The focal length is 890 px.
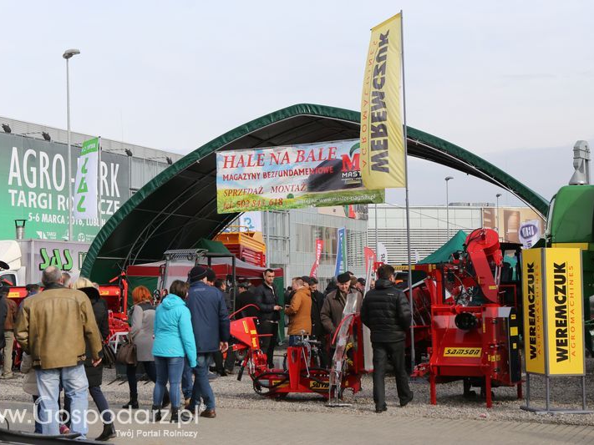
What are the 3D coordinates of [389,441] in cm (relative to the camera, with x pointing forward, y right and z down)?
(934, 97, 230)

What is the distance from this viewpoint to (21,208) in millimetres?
44098

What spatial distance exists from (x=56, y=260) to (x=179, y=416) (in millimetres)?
16275

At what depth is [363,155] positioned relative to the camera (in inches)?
585

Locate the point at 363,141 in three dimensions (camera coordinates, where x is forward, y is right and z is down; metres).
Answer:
(14.94, 1.12, -1.36)

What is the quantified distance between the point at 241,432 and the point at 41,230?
3767 cm

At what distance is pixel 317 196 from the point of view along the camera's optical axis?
21021 mm

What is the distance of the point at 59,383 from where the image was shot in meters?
8.63

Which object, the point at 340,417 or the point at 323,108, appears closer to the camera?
the point at 340,417

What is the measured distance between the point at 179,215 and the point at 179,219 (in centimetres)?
32

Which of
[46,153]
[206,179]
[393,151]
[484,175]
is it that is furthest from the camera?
[46,153]

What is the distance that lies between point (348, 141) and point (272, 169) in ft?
6.65

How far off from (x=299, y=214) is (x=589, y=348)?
50.3m

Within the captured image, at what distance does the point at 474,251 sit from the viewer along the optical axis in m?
12.3

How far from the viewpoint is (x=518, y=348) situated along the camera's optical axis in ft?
39.9

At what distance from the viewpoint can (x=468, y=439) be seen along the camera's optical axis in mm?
9391

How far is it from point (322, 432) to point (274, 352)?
38.9 ft

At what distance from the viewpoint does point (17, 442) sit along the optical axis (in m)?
6.69

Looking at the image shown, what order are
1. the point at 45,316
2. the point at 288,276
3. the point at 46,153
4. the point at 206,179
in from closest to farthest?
1. the point at 45,316
2. the point at 206,179
3. the point at 46,153
4. the point at 288,276

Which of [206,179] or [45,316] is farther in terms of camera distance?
[206,179]

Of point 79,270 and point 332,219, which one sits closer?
point 79,270

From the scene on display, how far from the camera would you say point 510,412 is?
1148 centimetres

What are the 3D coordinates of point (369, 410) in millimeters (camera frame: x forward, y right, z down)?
(11759, 959, 2481)
